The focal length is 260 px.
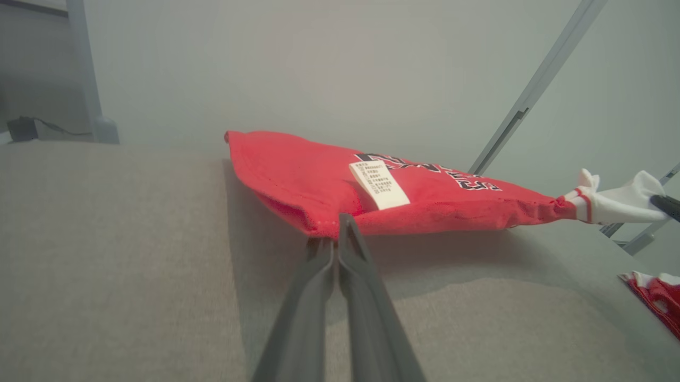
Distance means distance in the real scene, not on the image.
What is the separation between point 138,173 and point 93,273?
12.9 centimetres

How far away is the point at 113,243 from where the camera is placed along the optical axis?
7.49 inches

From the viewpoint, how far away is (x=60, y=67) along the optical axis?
45.7 centimetres

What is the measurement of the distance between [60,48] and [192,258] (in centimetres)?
56.6

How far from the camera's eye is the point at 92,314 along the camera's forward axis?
0.491 ft

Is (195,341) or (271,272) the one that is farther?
(271,272)

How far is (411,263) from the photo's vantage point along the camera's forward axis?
278 mm

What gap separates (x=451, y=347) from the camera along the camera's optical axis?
0.21 m

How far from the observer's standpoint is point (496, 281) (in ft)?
0.99

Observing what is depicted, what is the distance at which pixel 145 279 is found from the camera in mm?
177

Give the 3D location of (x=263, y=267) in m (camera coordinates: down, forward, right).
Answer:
(0.052, 0.216, -0.063)

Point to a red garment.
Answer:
(424, 201)

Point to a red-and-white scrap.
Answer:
(656, 297)

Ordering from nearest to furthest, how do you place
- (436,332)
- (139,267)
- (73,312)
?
(73,312)
(139,267)
(436,332)

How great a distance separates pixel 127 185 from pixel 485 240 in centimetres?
43.0

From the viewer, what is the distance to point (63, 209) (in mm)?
200

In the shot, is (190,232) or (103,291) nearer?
(103,291)

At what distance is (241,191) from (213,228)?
0.07 meters

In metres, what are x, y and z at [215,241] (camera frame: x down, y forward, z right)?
(0.031, 0.221, -0.105)

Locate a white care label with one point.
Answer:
[378, 184]
